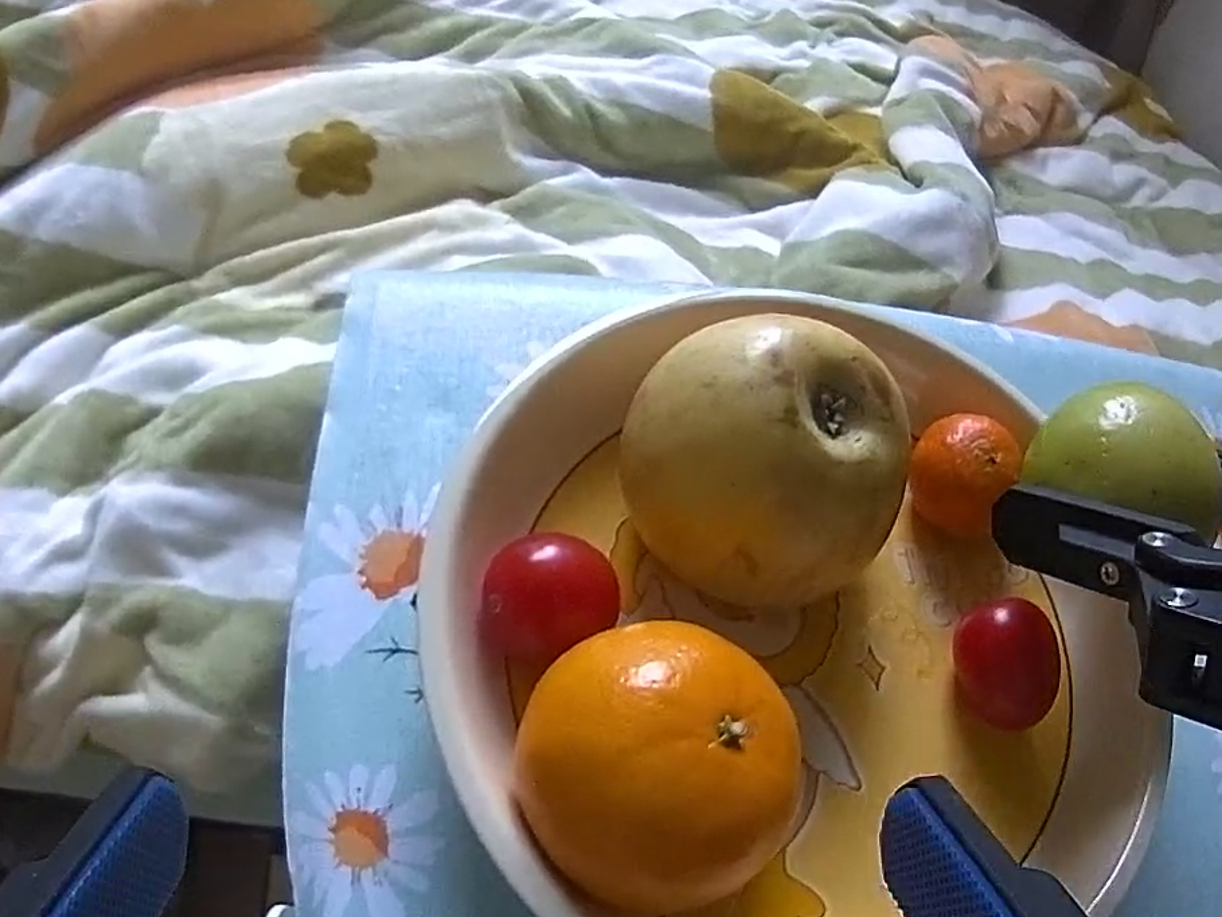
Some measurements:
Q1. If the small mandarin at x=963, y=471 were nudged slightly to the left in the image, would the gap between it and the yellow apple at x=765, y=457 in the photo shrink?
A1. yes

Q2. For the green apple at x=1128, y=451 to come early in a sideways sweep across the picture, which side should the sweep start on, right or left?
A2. right

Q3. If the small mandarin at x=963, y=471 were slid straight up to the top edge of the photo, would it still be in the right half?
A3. yes

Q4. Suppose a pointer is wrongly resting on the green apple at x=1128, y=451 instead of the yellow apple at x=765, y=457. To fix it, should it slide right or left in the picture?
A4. left

